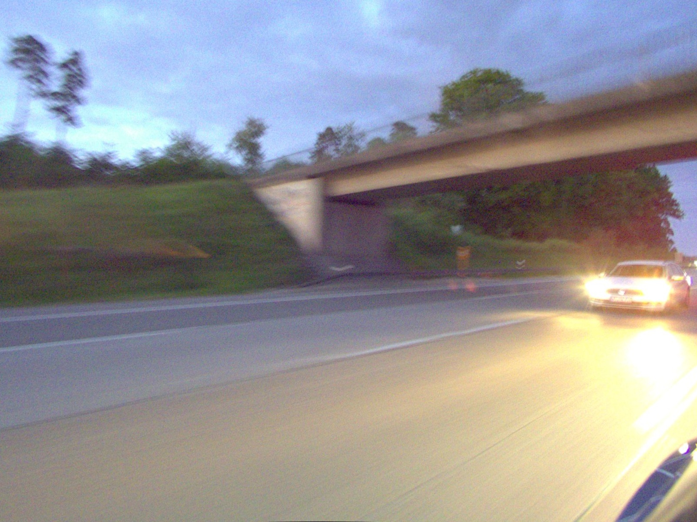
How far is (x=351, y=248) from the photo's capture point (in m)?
25.6

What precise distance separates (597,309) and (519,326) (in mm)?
4903

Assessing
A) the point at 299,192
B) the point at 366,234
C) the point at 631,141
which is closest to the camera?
the point at 631,141

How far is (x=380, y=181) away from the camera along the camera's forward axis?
21628 millimetres

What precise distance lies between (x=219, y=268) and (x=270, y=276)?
239 centimetres

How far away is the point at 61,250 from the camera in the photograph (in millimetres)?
16272

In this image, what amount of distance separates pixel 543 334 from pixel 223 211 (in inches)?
744

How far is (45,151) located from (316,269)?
4070cm

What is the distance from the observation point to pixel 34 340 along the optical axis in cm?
728

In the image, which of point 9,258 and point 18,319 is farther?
point 9,258

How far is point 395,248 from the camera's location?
29.0 m

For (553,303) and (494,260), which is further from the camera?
(494,260)

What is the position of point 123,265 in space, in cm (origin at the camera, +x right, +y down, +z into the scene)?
(-947, 16, 1766)

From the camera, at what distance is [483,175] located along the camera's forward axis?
1936 centimetres

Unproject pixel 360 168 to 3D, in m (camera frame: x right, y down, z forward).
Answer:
(0.59, -4.50, 21.83)

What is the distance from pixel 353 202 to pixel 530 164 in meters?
12.5

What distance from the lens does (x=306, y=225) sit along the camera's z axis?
23930mm

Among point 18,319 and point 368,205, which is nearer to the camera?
point 18,319

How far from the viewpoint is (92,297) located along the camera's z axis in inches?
573

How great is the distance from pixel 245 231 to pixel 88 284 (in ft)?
28.0

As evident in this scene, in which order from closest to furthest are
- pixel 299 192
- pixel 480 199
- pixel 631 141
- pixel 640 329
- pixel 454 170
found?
pixel 640 329, pixel 631 141, pixel 454 170, pixel 299 192, pixel 480 199

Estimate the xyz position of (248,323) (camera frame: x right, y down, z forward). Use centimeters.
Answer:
(-220, 134, 947)

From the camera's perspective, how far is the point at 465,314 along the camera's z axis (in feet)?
37.7
